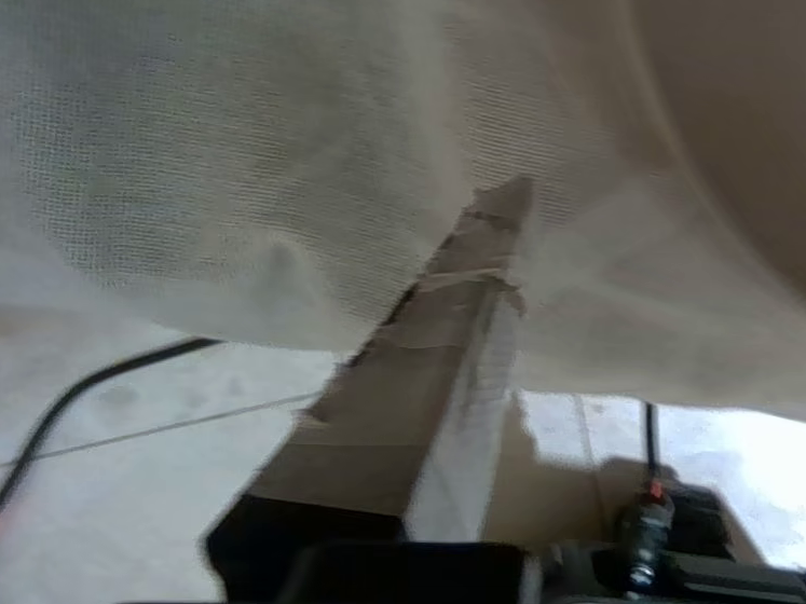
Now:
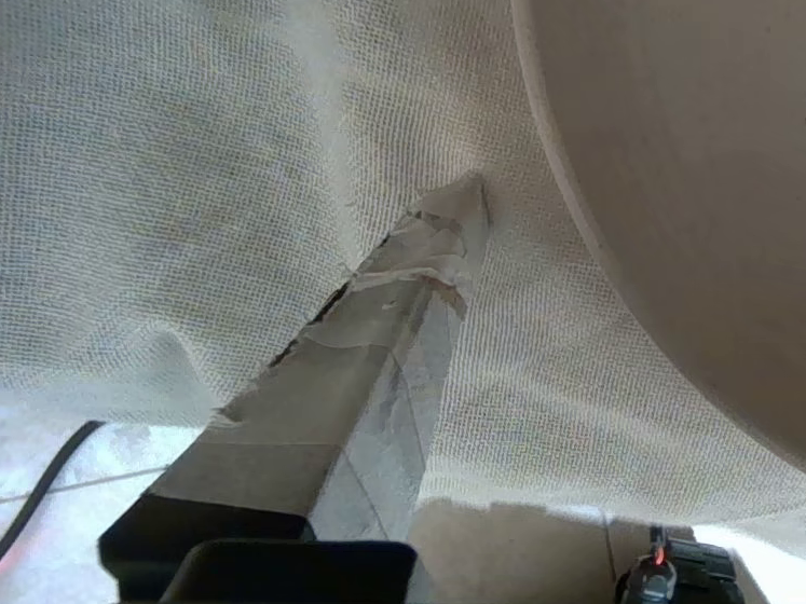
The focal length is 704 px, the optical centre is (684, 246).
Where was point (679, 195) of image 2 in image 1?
[731, 119]
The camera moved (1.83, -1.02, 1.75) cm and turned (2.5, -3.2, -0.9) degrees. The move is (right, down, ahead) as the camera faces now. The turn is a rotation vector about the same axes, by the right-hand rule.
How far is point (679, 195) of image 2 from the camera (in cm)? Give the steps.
Match in image 1: (731, 119)
Lens distortion: small
With the camera's turn undone = (731, 119) rotated by (-2.5, 3.2, 0.9) degrees = (772, 151)
Disparity in x = 772 - 679 = 93 px
Pixels from centre = 772 - 684 = 88 px
Depth = (focal length * move right - pixels from centre * move ahead) / disparity = (704 * 1.83 - 88 * 1.75) / 93 = (1288.32 - 154) / 93 = 1134.32 / 93 = 12.2 cm
